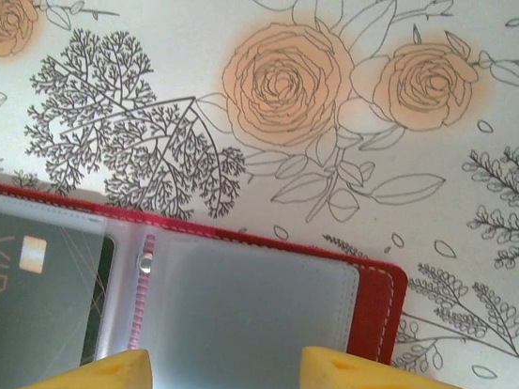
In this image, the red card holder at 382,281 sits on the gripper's right.
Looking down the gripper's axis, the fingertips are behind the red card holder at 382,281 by 21 mm.
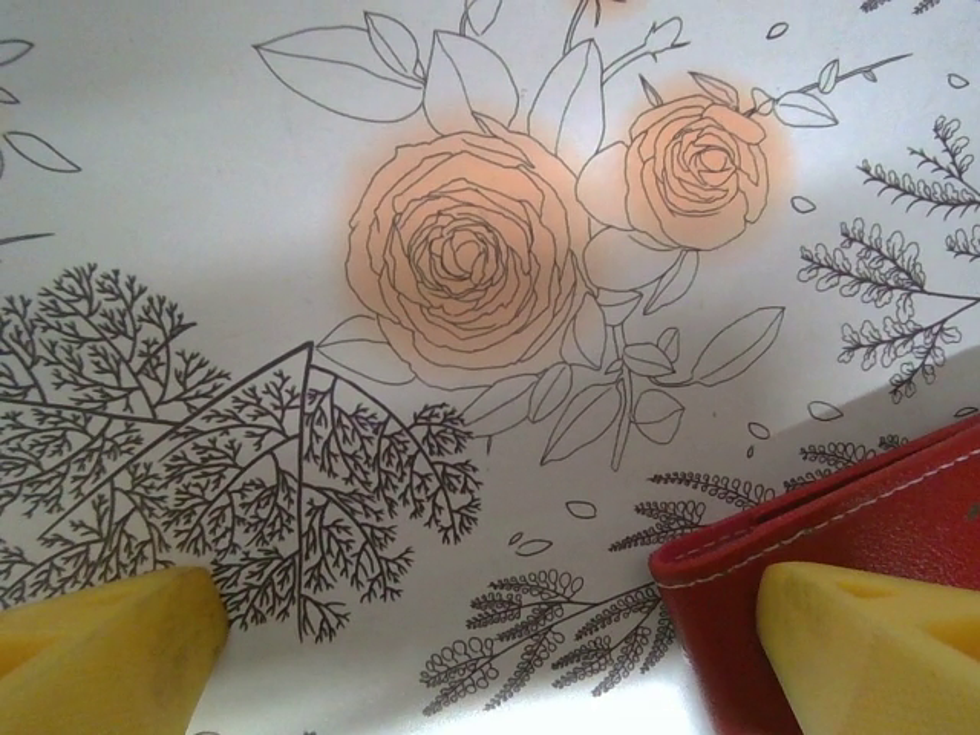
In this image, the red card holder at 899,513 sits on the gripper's right.
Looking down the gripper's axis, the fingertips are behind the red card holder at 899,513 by 6 mm.
